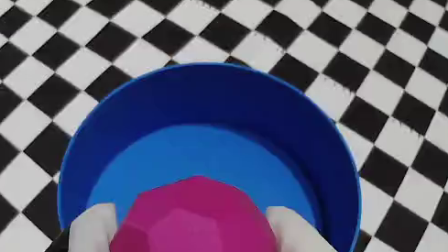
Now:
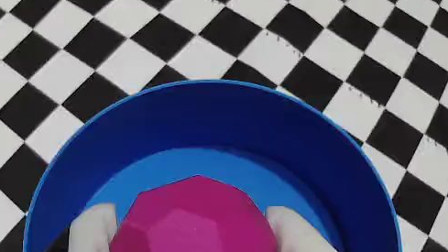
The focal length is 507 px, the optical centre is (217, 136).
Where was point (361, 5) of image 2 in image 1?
[337, 10]
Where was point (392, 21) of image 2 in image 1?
[364, 24]
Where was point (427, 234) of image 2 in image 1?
[392, 197]
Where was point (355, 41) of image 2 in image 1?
[330, 40]
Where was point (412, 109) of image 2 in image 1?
[380, 95]
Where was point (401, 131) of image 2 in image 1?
[370, 113]
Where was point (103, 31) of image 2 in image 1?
[118, 32]
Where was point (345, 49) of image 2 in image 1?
[322, 46]
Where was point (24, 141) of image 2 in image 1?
[52, 120]
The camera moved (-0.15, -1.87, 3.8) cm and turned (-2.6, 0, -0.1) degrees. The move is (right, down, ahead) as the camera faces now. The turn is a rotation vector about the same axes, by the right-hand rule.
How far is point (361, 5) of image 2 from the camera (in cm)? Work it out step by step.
In image 1: (337, 10)
Lens distortion: too large to triangulate
Depth by eye ≈ 22.1 cm
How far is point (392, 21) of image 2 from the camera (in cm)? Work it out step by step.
In image 1: (364, 24)
Lens distortion: too large to triangulate
Depth by eye ≈ 21.8 cm
